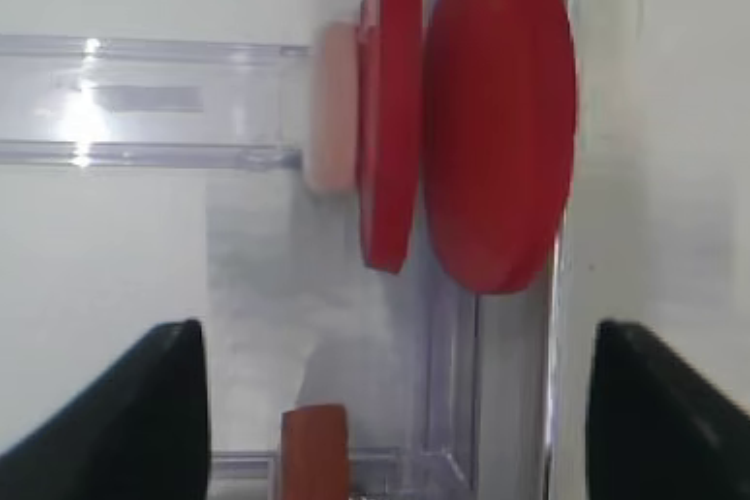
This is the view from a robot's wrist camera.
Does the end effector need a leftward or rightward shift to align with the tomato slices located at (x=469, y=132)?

right

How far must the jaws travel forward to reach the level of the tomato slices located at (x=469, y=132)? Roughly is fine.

3 inches

